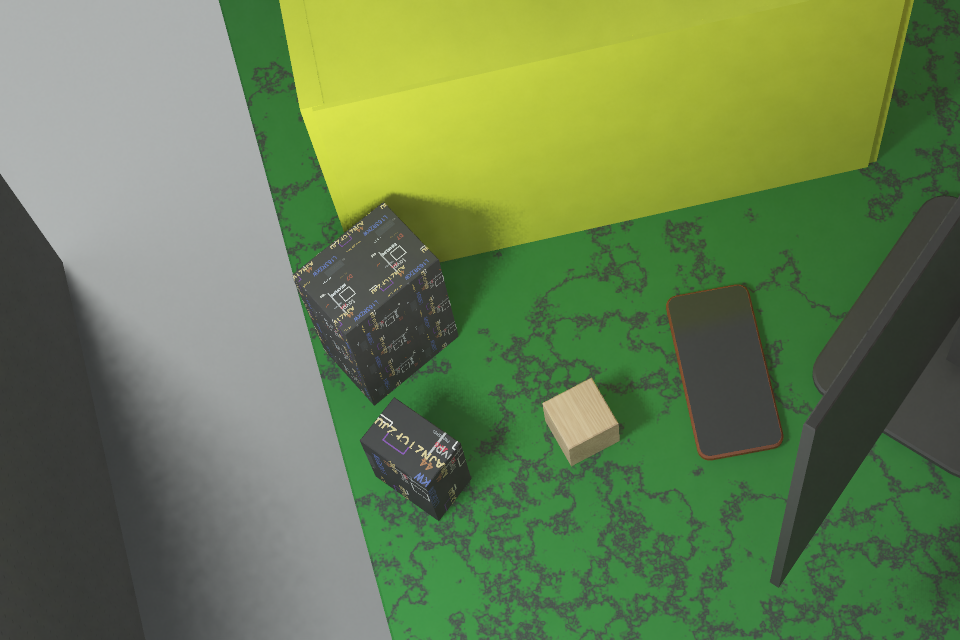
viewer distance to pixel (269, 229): 8.1 ft.
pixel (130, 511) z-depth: 7.7 ft.
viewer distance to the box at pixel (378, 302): 4.9 ft.
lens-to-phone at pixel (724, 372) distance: 5.3 ft.
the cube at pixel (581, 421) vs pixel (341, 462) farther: Pixel (341, 462).
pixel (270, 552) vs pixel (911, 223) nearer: Pixel (911, 223).
